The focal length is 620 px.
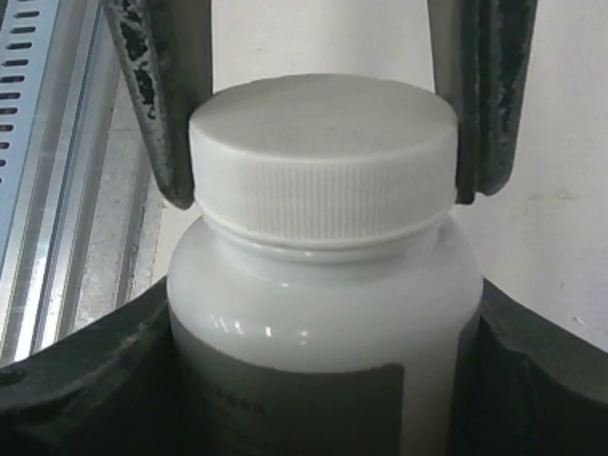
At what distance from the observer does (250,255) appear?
0.085m

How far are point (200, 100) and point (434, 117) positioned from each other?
0.114 ft

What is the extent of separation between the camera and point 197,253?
0.094 meters

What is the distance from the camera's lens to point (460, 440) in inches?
4.05

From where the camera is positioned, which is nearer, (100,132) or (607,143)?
(607,143)

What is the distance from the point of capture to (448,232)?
0.093m

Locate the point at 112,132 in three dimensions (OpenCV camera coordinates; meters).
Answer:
(-0.107, -0.054, 0.351)

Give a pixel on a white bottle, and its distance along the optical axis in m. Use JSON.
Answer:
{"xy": [324, 332], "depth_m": 0.083}

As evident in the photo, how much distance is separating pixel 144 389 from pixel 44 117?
12.41 inches

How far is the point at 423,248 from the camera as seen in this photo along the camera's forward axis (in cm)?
8.7

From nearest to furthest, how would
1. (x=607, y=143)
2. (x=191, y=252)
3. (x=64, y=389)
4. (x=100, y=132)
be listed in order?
(x=64, y=389)
(x=191, y=252)
(x=607, y=143)
(x=100, y=132)

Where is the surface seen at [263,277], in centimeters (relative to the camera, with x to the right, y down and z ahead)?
(-0.5, 0.7, 8.5)

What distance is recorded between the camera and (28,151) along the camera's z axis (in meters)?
0.360

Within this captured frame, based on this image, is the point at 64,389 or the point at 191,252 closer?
the point at 64,389

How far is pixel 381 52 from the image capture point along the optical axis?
0.322 metres

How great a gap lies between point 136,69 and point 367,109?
0.032 m

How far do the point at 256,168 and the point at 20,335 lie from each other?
29.9 centimetres

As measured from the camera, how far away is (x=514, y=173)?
0.957 ft
